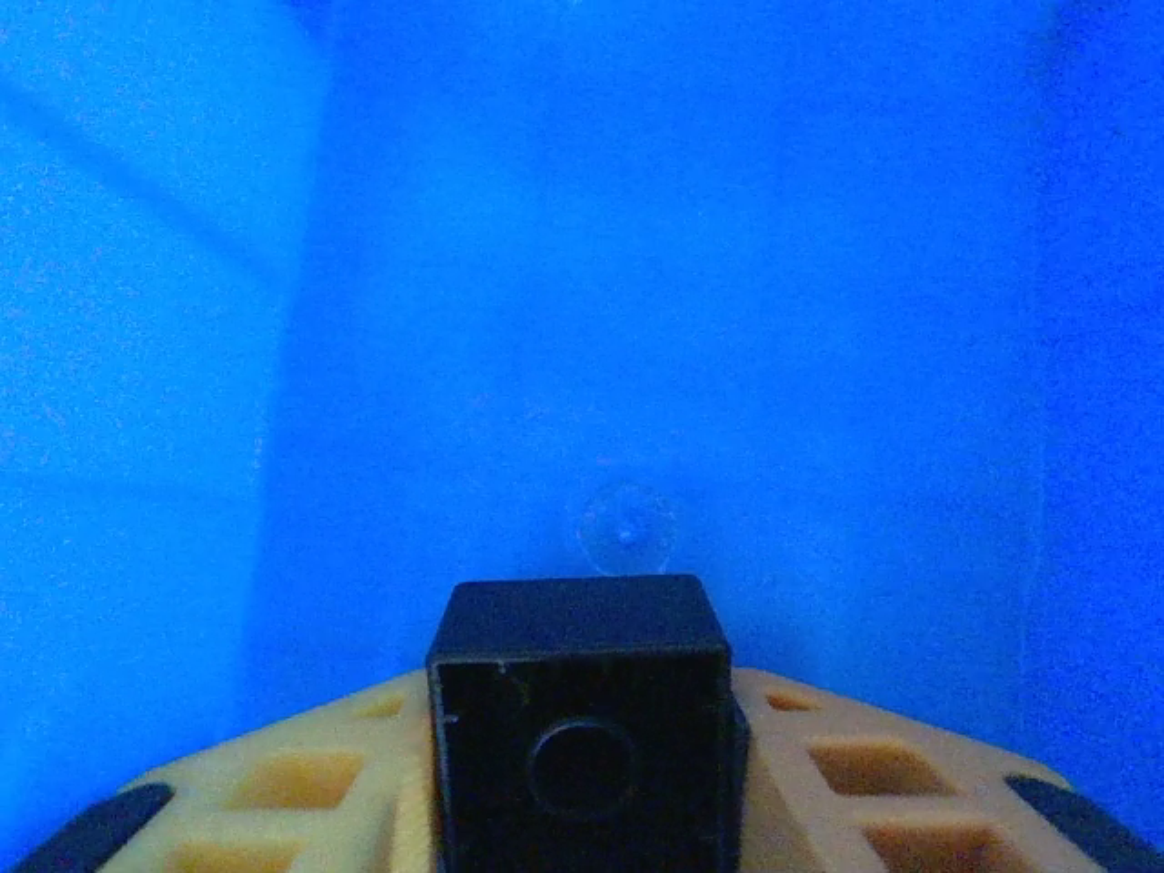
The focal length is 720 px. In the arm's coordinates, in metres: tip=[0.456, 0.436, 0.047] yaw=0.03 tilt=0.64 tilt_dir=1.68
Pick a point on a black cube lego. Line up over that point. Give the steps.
Black cube lego: pixel (582, 726)
Where the gripper would land: (584, 708)
Gap right in the picture ≈ 0.001 m
Gap up in the picture ≈ 0.002 m
Picture right, in the arm's axes = (cos(yaw), sin(yaw)) = (cos(0.03), sin(0.03)) = (1.000, 0.030)
Picture up, in the arm's axes = (-sin(yaw), cos(yaw)) = (-0.030, 1.000)
Move = gap right * picture right + gap up * picture up = 0.001 * (1.000, 0.030) + 0.002 * (-0.030, 1.000) = (0.001, 0.002) m
Goal = tip + move = (0.456, 0.436) + (0.001, 0.002) = (0.457, 0.438) m
Length of the move = sqrt(0.001^2 + 0.002^2) = 0.002 m
Lined up before moving (within 0.02 m)? 0.002 < 0.02, so yes
